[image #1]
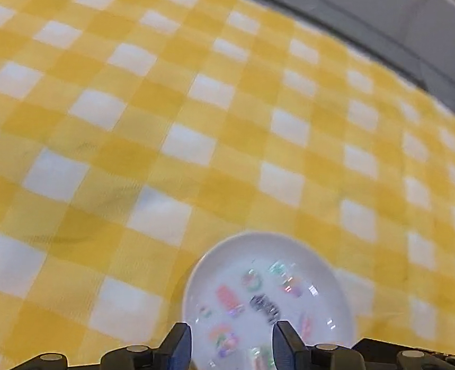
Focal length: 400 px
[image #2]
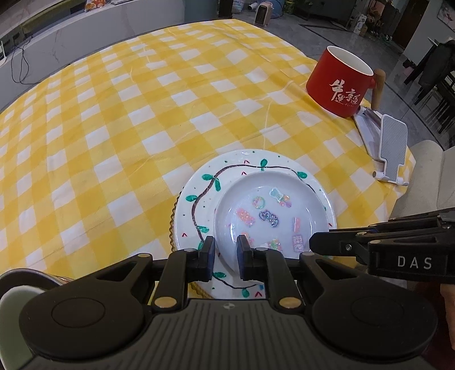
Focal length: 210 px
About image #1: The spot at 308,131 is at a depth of 29.5 cm.
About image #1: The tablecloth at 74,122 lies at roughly 22.8 cm from the camera.
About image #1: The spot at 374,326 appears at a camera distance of 22.4 cm.
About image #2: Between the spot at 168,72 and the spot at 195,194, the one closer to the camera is the spot at 195,194.
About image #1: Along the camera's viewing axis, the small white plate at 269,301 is 20.6 cm out.
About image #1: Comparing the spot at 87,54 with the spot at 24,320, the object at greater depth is the spot at 87,54.
